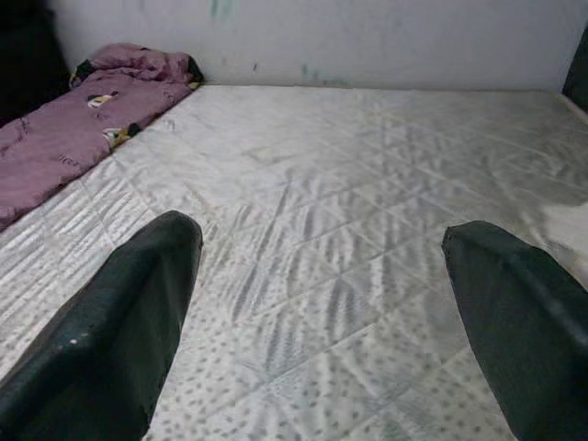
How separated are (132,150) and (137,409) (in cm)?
104.4

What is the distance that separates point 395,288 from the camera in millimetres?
576

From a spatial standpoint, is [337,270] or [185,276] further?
[337,270]

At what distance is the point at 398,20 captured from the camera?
119.0cm

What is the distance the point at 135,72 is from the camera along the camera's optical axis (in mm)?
1371

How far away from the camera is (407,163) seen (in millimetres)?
882

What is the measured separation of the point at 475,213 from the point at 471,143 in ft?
1.01

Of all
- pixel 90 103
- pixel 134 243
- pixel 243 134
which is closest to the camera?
pixel 134 243

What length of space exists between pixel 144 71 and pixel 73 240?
886 mm

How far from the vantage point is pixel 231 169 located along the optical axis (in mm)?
889

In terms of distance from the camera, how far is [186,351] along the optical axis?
1.648 feet

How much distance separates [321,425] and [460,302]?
38.8cm

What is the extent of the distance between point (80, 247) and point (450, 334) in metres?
0.65

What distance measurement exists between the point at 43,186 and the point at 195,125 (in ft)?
1.45

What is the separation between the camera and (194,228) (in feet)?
0.32

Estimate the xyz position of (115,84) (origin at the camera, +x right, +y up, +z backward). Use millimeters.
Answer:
(-658, 492, -1343)

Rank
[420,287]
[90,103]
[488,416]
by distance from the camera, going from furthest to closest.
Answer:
1. [90,103]
2. [420,287]
3. [488,416]

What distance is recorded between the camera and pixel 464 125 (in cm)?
103.9

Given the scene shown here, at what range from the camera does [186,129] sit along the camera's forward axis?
109.3 centimetres

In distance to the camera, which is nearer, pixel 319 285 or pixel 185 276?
pixel 185 276

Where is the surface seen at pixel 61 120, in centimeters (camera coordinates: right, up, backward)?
(-71.8, 30.1, -112.7)

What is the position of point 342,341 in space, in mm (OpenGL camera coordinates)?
(64, -167, -505)

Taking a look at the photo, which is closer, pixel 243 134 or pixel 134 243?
pixel 134 243
